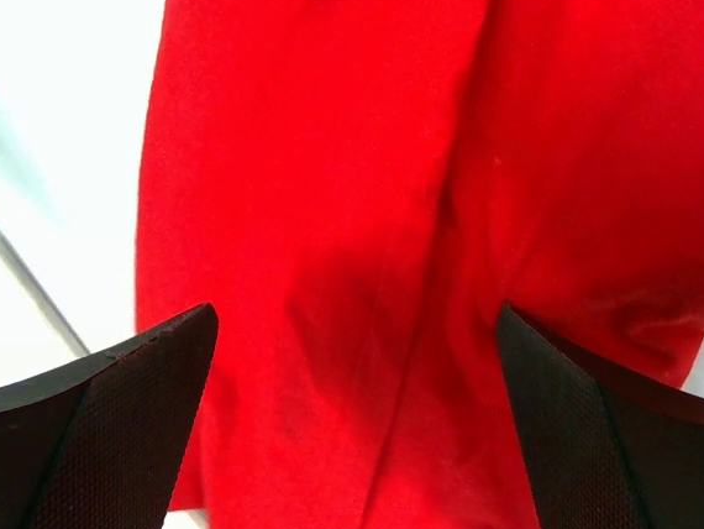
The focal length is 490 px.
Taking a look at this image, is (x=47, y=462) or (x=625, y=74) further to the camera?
(x=625, y=74)

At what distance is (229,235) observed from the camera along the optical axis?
16.5 cm

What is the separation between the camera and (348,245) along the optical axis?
5.82 inches

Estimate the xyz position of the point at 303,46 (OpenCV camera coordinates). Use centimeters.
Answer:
(-1.4, -6.2, 13.7)

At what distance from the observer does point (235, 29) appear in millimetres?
142

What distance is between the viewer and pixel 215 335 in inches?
6.06

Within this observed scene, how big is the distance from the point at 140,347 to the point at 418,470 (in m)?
0.100

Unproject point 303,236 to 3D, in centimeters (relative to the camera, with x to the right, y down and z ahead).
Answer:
(-1.5, -0.9, 15.4)

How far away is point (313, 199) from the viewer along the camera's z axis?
149mm

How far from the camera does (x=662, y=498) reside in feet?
0.207

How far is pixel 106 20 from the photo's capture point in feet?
0.566

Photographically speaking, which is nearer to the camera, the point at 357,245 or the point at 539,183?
the point at 539,183

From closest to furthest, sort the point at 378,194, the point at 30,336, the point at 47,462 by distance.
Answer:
the point at 47,462 < the point at 378,194 < the point at 30,336

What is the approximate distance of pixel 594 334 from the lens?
0.411ft

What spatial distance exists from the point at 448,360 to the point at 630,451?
0.077m

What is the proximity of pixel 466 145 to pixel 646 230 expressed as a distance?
49 millimetres

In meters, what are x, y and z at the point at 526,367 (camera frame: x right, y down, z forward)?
(0.044, 0.026, 0.120)

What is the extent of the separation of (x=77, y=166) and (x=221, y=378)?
10.6 centimetres

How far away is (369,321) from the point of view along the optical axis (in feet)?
0.501

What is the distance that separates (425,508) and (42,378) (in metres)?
0.127

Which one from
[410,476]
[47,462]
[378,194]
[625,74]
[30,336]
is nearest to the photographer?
[47,462]

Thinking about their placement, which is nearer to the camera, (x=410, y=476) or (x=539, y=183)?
(x=539, y=183)

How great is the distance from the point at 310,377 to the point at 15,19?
177mm
